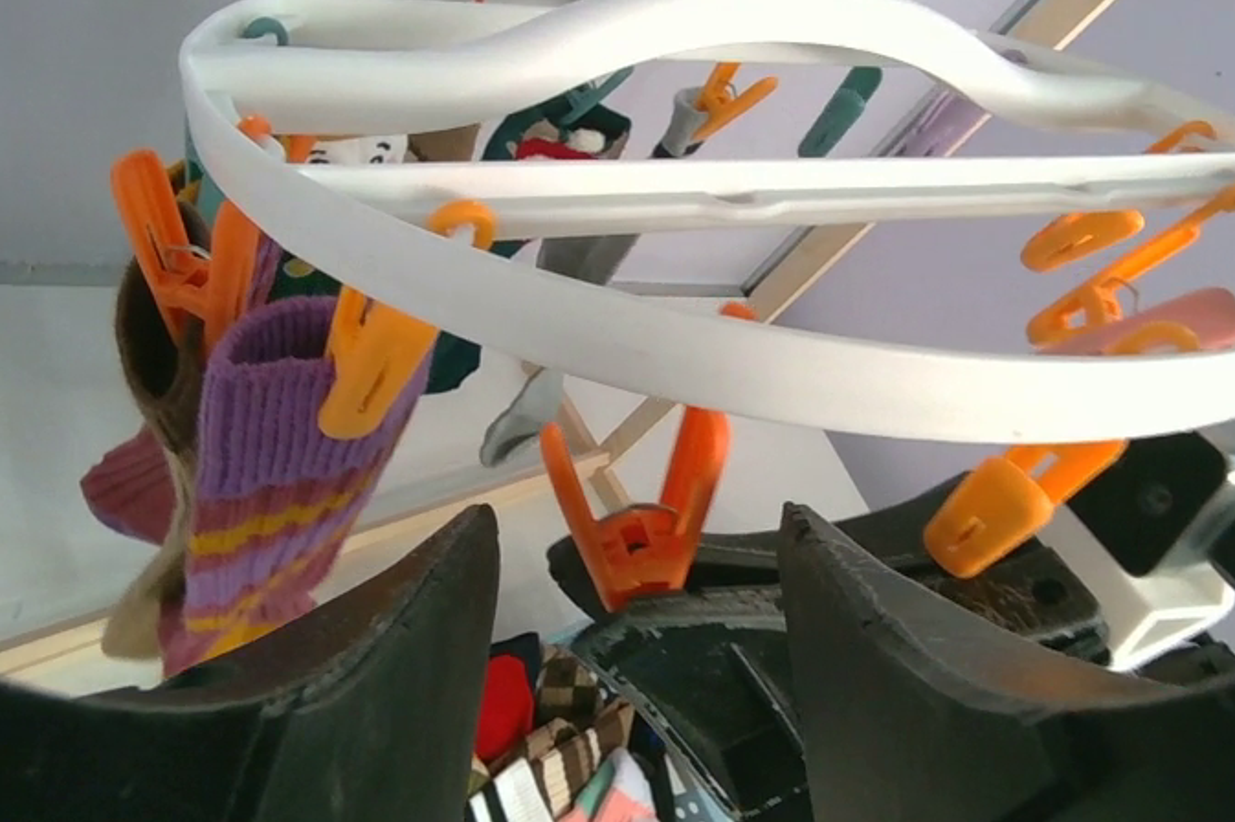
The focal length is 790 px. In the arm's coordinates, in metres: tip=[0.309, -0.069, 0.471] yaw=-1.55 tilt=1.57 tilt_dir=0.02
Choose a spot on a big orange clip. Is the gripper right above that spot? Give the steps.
Big orange clip: at (639, 542)
Where the gripper would land: (638, 519)
Offset right in the picture ≈ 0.006 m
Offset up in the picture ≈ 0.002 m
Picture right, in the arm's axes = (cos(yaw), sin(yaw)) = (cos(-1.55), sin(-1.55)) = (0.021, -1.000)
Picture up, in the arm's axes = (-sin(yaw), cos(yaw)) = (1.000, 0.021)
Move = offset right × picture right + offset up × picture up = 0.006 × (0.021, -1.000) + 0.002 × (1.000, 0.021) = (0.002, -0.006) m
New position = tip + move = (0.309, -0.069) + (0.002, -0.006) = (0.311, -0.075) m
Length of the move = √(0.002² + (-0.006)²) = 0.006 m
Lined up (within 0.02 m)? 0.006 < 0.02, so yes
